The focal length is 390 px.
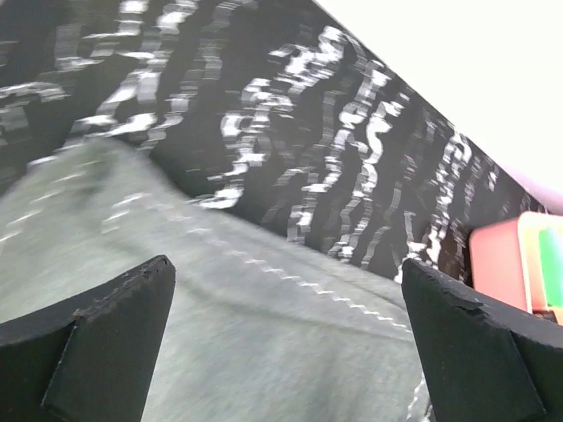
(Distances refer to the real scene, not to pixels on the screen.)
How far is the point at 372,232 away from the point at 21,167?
1.177ft

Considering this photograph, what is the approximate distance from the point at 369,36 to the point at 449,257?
12.03 inches

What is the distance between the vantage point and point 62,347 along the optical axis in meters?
0.077

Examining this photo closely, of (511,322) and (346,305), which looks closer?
(511,322)

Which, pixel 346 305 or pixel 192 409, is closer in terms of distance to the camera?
pixel 192 409

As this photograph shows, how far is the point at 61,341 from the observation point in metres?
0.077

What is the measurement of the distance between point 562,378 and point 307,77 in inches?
16.86

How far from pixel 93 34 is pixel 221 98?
0.411 ft

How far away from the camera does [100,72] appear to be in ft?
1.166

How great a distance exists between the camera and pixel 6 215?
1.037 feet

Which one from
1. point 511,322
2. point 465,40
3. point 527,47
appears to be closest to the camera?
point 511,322

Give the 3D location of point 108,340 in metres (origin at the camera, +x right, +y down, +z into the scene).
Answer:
(-0.042, 0.032, 0.096)

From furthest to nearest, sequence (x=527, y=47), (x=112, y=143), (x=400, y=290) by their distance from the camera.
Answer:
1. (x=400, y=290)
2. (x=527, y=47)
3. (x=112, y=143)

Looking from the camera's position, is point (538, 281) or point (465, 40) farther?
point (538, 281)

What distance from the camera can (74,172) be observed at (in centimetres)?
33.9

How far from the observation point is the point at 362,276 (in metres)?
0.456

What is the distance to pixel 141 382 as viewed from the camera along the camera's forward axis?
0.118m

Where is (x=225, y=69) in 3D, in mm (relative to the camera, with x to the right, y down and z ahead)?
(-58, -146, 407)

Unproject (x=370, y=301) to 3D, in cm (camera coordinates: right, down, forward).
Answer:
(10.6, 10.8, 45.8)

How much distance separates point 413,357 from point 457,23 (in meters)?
0.389

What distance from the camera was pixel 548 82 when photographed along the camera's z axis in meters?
0.417

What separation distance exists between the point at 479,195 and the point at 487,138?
82 millimetres

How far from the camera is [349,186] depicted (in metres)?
0.460
